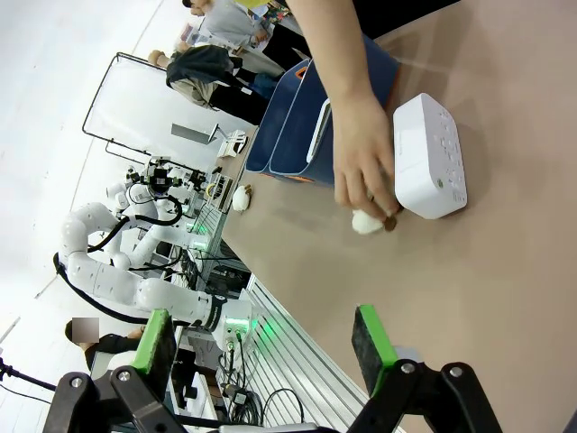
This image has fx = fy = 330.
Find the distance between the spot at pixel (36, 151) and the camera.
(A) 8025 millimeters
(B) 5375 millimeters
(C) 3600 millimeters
(C)

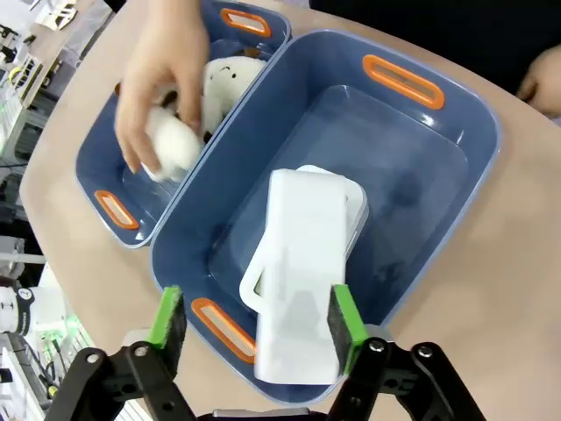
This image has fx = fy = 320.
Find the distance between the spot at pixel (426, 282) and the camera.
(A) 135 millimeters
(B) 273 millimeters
(B)

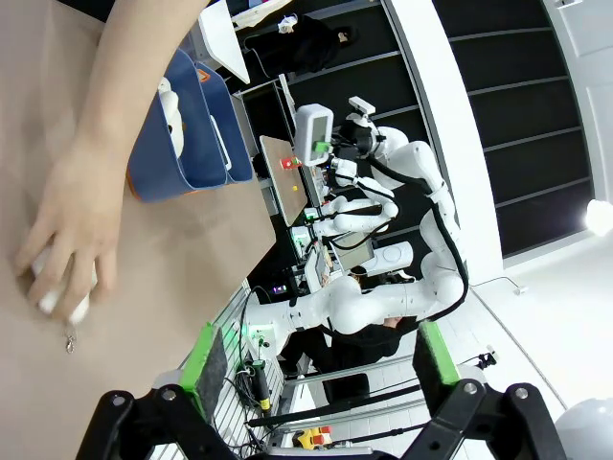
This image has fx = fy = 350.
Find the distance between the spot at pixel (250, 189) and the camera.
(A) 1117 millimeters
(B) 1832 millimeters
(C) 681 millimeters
(A)

